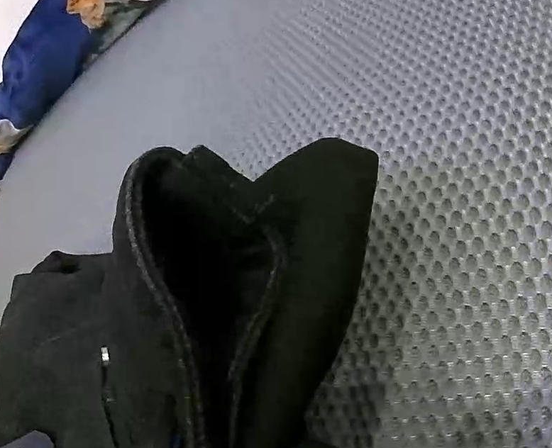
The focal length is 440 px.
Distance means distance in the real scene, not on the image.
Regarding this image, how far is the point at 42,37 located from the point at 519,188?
1.724ft

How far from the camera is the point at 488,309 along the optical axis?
120 millimetres

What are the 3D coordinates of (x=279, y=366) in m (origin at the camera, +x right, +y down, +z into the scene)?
(0.001, 0.033, 0.097)

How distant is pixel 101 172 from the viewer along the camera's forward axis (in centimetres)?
33.9

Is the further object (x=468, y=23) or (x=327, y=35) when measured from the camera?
(x=327, y=35)

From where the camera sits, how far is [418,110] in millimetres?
160

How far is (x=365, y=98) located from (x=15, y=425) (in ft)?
0.906

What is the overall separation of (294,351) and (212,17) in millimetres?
289

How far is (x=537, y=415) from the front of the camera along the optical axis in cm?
9.7

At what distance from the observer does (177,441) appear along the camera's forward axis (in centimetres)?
8.4

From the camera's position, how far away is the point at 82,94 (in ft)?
1.560

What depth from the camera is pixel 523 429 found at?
0.322 feet

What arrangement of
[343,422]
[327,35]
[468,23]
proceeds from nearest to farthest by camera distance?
[343,422] → [468,23] → [327,35]

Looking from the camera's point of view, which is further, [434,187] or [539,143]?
[434,187]

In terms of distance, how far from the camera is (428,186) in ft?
0.486

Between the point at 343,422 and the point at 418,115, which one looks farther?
the point at 418,115

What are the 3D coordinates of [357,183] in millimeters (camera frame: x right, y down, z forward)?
(23, -12, 122)

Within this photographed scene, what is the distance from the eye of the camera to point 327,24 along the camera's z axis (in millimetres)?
215

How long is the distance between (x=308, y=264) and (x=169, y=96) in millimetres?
237

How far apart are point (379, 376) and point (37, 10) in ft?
1.758

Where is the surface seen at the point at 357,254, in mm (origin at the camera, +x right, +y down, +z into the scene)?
(22, 8, 116)

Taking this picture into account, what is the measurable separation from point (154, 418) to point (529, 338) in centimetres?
10.5

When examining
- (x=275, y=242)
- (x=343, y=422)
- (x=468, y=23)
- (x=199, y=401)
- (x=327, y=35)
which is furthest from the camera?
(x=327, y=35)
